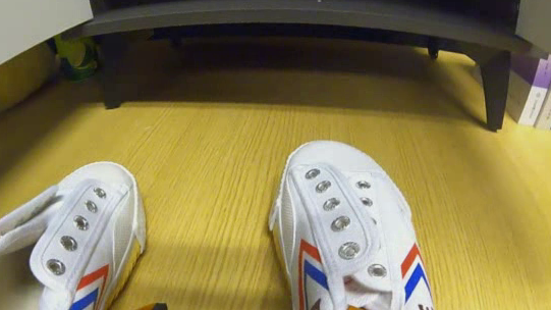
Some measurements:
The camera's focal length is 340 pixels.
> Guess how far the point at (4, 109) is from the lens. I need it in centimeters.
36.1 centimeters
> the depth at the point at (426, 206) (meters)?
0.246 meters
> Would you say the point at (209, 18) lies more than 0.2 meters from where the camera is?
yes
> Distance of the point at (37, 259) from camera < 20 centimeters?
yes
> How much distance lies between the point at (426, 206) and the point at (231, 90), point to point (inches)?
10.9 inches
